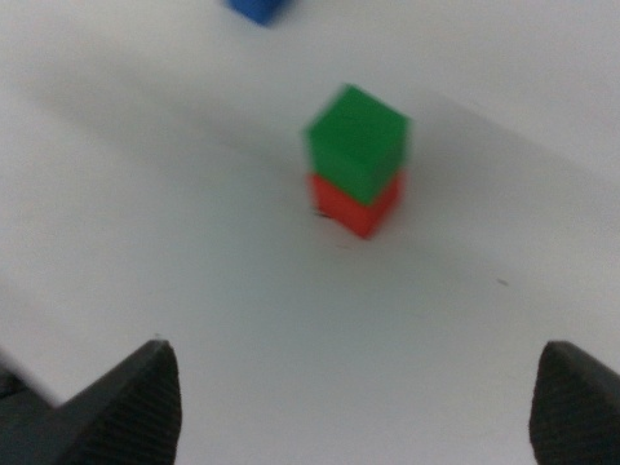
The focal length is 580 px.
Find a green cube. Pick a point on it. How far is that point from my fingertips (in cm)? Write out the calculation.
Where the fingertips would meet: at (355, 386), depth ≈ 11.9 cm
Green cube: at (355, 134), depth ≈ 37.3 cm
Ahead = object depth - fingertip depth = 37.3 - 11.9 = 25.4 cm
Right of the fingertips ≈ 1.4 cm
Down from the fingertips ≈ -9.3 cm
Straight-line distance = sqrt(ahead^2 + right^2 + down^2) = sqrt(25.4^2 + 1.4^2 + (-9.3)^2) = 27.1 cm
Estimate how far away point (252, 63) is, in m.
0.526
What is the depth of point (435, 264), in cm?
44.2
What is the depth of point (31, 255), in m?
0.470
